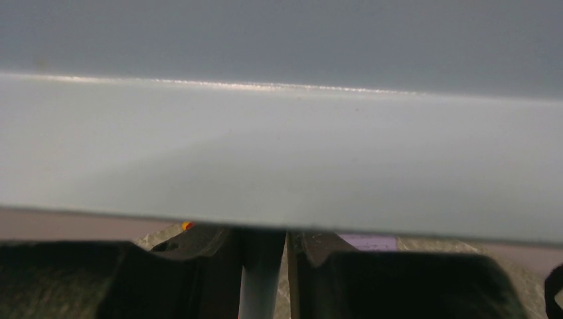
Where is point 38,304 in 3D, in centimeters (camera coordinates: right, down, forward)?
(-2.6, 1.5, 3.0)

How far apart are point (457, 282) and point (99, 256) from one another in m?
0.041

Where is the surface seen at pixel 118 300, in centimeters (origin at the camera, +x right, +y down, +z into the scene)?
(-2.0, 1.7, 3.6)

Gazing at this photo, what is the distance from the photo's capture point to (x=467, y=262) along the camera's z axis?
0.033m

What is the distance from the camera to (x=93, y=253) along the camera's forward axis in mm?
34

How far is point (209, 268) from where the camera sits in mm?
65

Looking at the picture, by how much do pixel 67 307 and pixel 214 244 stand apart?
0.049m

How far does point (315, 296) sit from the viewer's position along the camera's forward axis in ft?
0.164

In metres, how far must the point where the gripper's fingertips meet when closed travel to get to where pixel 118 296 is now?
0.115

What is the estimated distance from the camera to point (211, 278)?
0.067 meters

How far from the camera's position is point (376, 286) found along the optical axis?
0.031 metres

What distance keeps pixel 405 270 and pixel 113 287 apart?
0.035 meters

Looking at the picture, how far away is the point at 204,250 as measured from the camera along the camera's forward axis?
72 millimetres

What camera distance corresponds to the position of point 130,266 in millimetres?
38

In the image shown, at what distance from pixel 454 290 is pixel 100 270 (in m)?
0.040

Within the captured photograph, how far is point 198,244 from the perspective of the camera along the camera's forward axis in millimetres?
78

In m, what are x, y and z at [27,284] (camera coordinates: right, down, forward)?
(-0.028, 0.014, 0.031)
